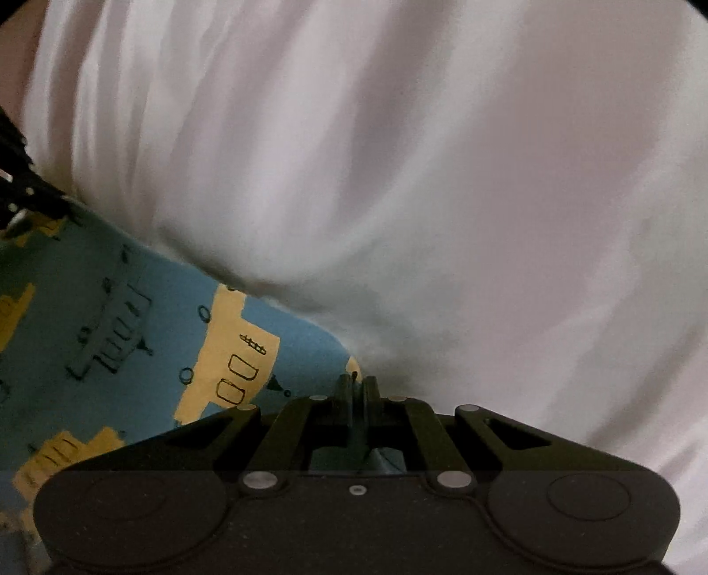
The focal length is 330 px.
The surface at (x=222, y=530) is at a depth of 3.8 cm.
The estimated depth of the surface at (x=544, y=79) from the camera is 9.3 cm.
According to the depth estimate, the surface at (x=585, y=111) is 9.1 cm from the camera.
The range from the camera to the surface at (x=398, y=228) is 14.7 cm.
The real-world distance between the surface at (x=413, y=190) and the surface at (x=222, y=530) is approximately 13.5 cm.
